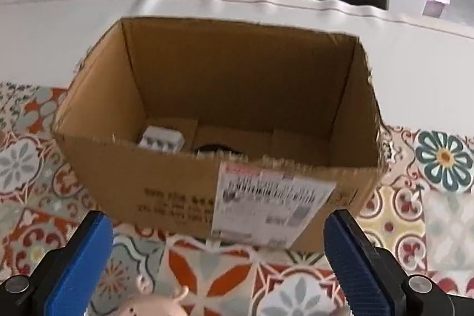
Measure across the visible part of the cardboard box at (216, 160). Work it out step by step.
True span: about 19.7 cm
Edges: (207, 236), (235, 22)
Span in pixels = sqrt((235 - 207)^2 + (236 - 22)^2) = 216 px
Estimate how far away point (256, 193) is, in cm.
23.0
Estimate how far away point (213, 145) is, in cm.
38.9
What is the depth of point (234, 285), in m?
0.300
